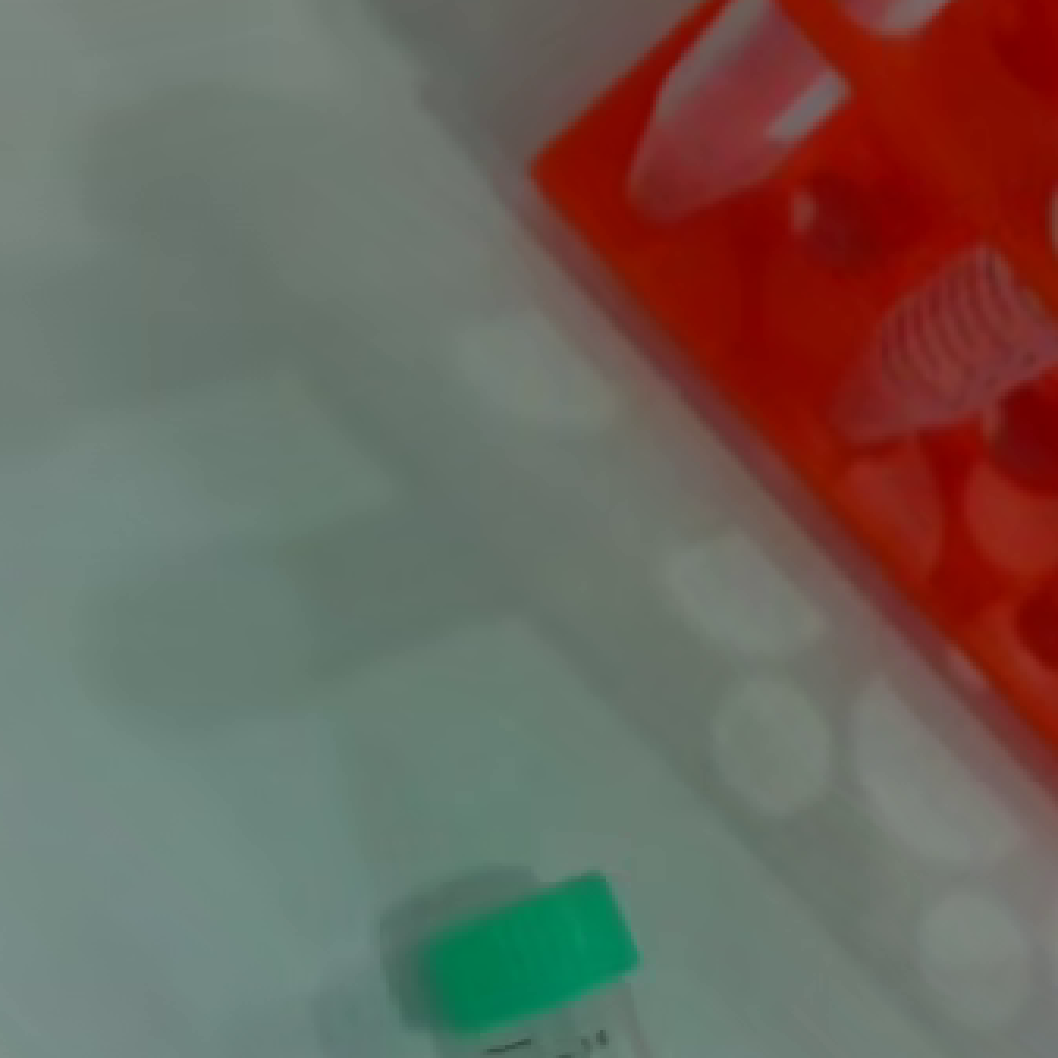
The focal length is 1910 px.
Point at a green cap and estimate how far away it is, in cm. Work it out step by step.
Location: (525, 959)
Opposite edges: (505, 909), (545, 1008)
Apparent size = sqrt((545 - 505)**2 + (1008 - 909)**2) = 107 px
Actual size ~ 1.1 cm
Distance from the camera = focal length * actual size / apparent size = 1910 * 1.1 / 107 = 19.6 cm
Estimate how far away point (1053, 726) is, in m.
0.233
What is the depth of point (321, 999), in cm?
19.7
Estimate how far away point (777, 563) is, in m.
0.232
